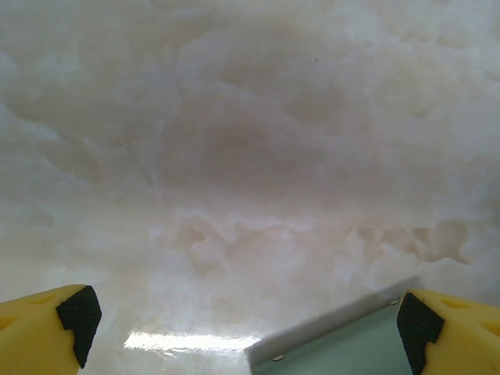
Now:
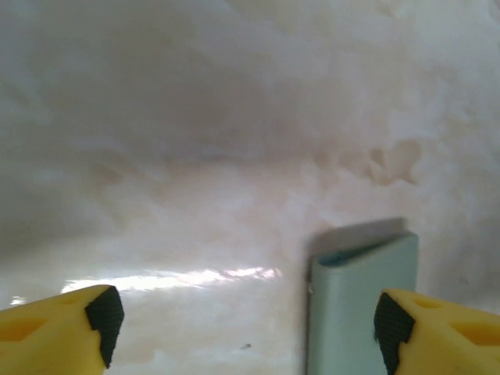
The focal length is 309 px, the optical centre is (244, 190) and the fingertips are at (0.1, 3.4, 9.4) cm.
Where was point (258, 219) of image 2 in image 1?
[308, 281]
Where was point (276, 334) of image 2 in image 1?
out of view
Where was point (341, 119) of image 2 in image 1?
[384, 201]
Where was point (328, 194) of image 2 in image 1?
[373, 266]
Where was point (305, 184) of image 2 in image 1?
[351, 255]
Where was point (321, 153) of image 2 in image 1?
[365, 229]
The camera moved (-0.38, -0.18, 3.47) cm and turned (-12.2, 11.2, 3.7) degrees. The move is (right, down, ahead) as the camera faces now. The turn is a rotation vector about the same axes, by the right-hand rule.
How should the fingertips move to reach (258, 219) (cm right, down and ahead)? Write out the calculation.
In image 1: (308, 281)
Lens distortion: small, but the shift is too small to rely on once the turn is undone
Estimated depth ≈ 14.3 cm
Right of the camera = (x − centre x) × depth ÷ focal length = (258 − 244) × 14.3 ÷ 309 = 0.6 cm
Down from the camera = (y − centre y) × depth ÷ focal length = (219 − 190) × 14.3 ÷ 309 = 1.3 cm
Offset = (right, down, depth) − fingertips = (0.6, 1.3, 14.3) − (0.1, 3.4, 9.4) = (0.5, -2.1, 4.9) cm
Between the fingers? no
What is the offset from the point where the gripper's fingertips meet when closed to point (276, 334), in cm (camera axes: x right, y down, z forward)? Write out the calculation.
In image 1: out of view, so can't triangulate
Estimated depth ≈ 16.4 cm
Right of the camera ≈ 1.7 cm
Down from the camera ≈ 7.8 cm
Offset = (right, down, depth) − fingertips = (1.7, 7.8, 16.4) − (0.1, 3.4, 9.4) = (1.6, 4.4, 7.0) cm
Between the fingers? no
